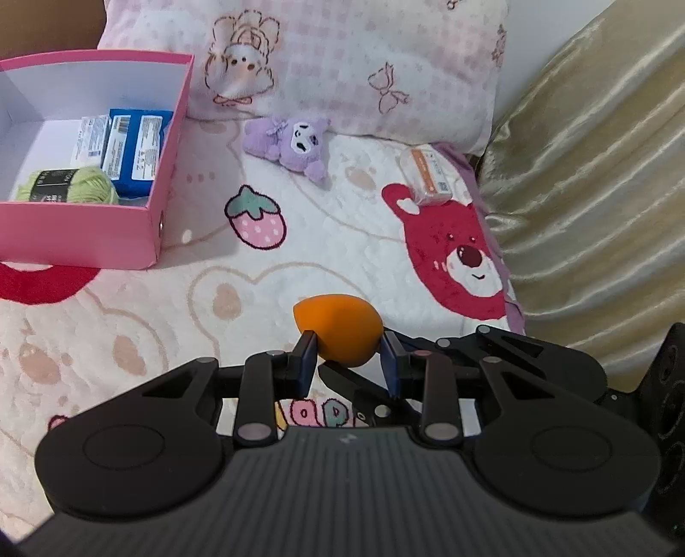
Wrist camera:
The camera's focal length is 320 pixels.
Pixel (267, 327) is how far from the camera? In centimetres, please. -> 29.0cm
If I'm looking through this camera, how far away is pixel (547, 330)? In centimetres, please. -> 64.7cm
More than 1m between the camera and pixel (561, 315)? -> No
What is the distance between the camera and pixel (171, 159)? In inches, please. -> 10.7in
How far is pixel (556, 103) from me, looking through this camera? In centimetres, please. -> 62.8cm
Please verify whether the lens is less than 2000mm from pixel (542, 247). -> Yes
